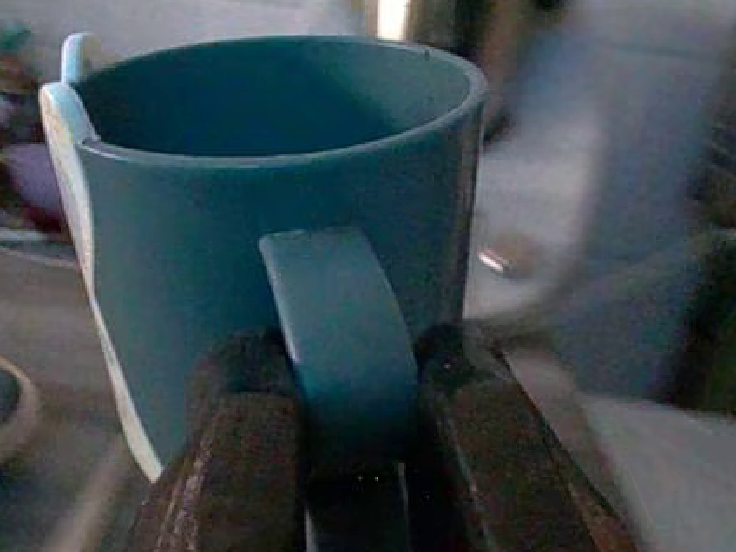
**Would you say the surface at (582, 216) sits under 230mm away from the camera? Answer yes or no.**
No

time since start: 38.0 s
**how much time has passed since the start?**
38.0 s

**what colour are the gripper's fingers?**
dark brown or black

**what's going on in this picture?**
a dark two-fingered gripper is at the handle of a teal blue mug, with a blurry, cluttered background behind it.

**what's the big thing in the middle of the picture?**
it's a mug with a handle and a pale wavy-edged piece on its left side.

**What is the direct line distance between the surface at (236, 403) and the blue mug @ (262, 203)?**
30mm

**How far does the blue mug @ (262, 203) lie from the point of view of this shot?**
90mm

